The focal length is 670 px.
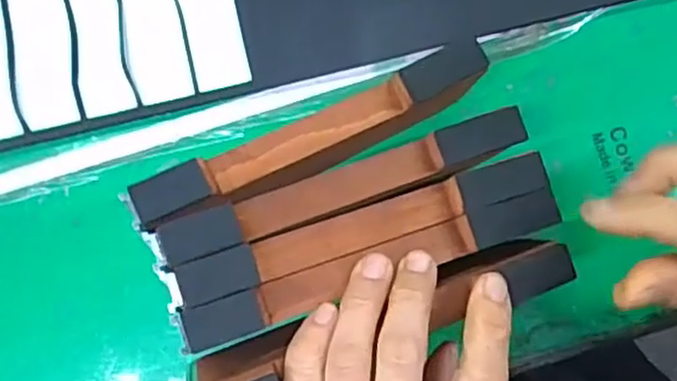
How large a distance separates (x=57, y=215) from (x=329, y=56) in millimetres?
152

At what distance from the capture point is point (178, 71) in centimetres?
32.4

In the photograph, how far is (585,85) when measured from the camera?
0.318 meters

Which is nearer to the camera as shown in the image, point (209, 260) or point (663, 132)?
point (209, 260)

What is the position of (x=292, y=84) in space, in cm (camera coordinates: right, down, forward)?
(-2.2, -5.1, 32.3)

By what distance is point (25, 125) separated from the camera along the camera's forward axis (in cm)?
32.7

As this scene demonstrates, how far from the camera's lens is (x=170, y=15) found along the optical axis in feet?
1.077

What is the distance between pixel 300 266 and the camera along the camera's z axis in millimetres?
256

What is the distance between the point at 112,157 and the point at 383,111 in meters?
0.139

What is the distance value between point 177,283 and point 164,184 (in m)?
0.036

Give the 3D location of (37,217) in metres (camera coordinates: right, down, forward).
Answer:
(-0.146, 0.013, 0.323)

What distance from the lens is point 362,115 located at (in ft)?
0.895

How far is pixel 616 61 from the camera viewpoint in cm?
31.7

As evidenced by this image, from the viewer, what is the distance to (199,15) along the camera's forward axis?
326mm

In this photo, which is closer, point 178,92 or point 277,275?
point 277,275

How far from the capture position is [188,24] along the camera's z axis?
12.88 inches

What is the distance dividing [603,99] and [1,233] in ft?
0.968

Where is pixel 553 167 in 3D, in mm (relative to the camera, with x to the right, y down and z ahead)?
(101, -11, 314)

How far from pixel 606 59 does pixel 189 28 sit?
20.1cm
